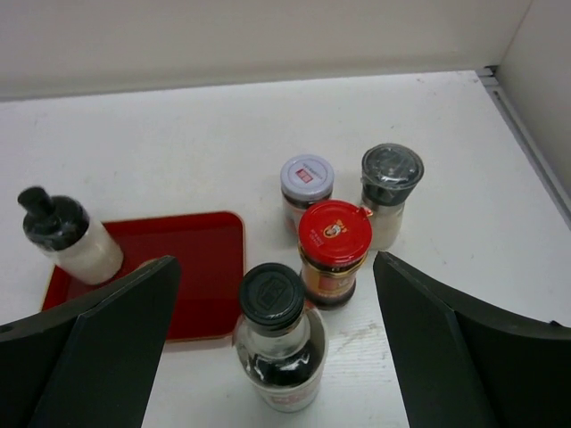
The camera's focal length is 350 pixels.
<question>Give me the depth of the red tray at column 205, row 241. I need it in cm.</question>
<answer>Approx. 46 cm</answer>
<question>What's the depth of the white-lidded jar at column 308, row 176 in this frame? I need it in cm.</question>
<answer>Approx. 40 cm</answer>
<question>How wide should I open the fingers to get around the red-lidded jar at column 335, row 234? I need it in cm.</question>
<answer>Approx. 6 cm</answer>
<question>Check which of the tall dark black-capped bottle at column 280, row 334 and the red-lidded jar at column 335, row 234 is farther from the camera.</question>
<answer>The red-lidded jar</answer>
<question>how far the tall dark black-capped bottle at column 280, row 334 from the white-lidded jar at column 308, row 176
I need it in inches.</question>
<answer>Approx. 10 in</answer>
